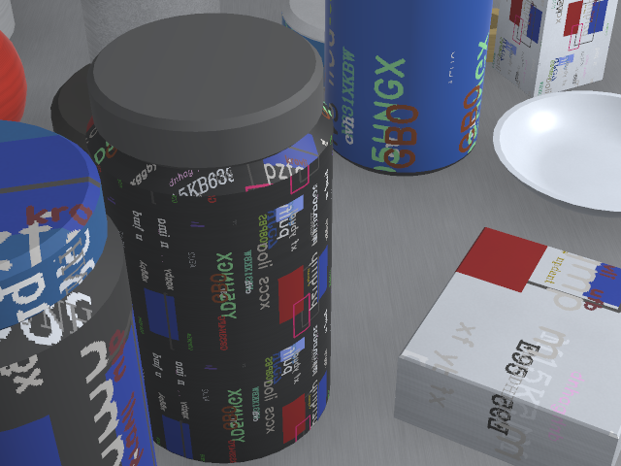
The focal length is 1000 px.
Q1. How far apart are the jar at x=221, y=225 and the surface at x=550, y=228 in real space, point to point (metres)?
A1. 0.210 m.

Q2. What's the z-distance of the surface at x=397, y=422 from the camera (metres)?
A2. 0.348 m.

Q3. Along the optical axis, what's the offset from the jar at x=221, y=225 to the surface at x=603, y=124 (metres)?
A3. 0.218 m.

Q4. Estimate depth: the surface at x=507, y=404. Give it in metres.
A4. 0.318 m.

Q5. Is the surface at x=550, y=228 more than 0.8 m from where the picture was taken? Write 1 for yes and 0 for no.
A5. 0

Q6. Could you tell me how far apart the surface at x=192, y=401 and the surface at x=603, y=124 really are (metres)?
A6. 0.270 m.

